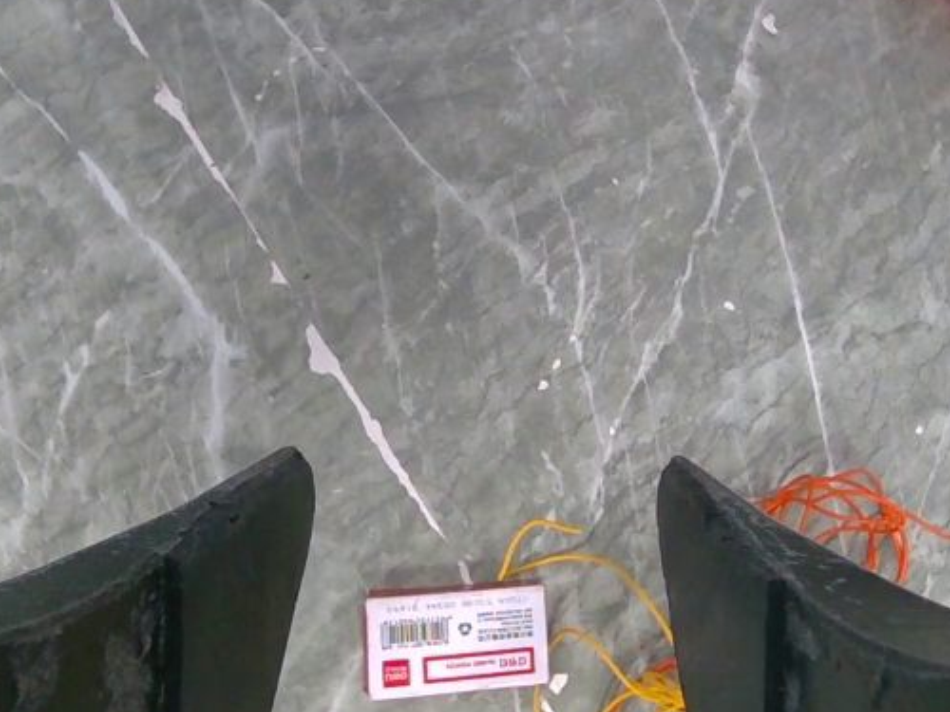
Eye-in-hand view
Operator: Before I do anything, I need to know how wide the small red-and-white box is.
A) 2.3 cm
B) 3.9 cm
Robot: B
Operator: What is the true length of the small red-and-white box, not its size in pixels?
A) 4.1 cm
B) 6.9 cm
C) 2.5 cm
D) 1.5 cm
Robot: B
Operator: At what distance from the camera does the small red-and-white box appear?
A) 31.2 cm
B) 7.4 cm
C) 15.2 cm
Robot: A
